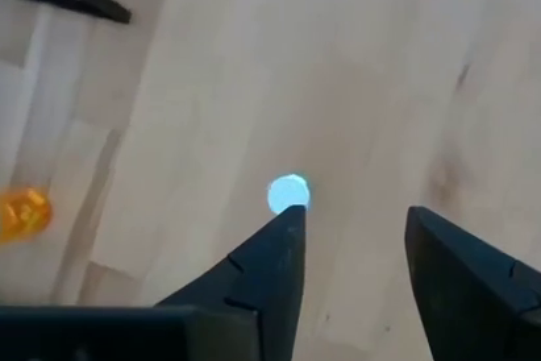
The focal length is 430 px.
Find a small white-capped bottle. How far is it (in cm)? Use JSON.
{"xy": [288, 194], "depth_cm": 27.4}
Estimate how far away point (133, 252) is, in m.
0.340
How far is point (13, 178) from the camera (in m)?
0.340
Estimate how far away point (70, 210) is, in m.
0.340
